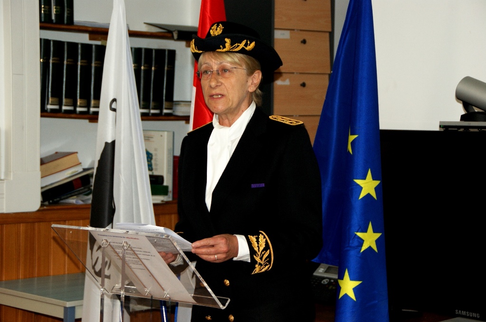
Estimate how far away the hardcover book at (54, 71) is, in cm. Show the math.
Endpoints: (57, 40), (53, 111)
Actual size ≈ 29.7 cm
Size in pixels = √((57 - 53)² + (111 - 40)²) = 71 px
Focal length ≈ 1220 px
Depth = focal length × actual size / size in pixels = 1220 × 29.7 / 71 = 510.3 cm
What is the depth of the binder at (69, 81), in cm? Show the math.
Endpoints: (71, 42), (68, 112)
Actual size ≈ 29.8 cm
Size in pixels = √((71 - 68)² + (112 - 42)²) = 70 px
Depth = focal length × actual size / size in pixels = 1220 × 29.8 / 70 = 519.4 cm
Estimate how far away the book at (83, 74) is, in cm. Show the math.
Endpoints: (85, 43), (82, 113)
Actual size ≈ 30.0 cm
Size in pixels = √((85 - 82)² + (113 - 43)²) = 70 px
Depth = focal length × actual size / size in pixels = 1220 × 30.0 / 70 = 522.9 cm
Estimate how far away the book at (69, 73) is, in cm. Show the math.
Endpoints: (71, 42), (68, 112)
Actual size ≈ 29.8 cm
Size in pixels = √((71 - 68)² + (112 - 42)²) = 70 px
Depth = focal length × actual size / size in pixels = 1220 × 29.8 / 70 = 519.4 cm
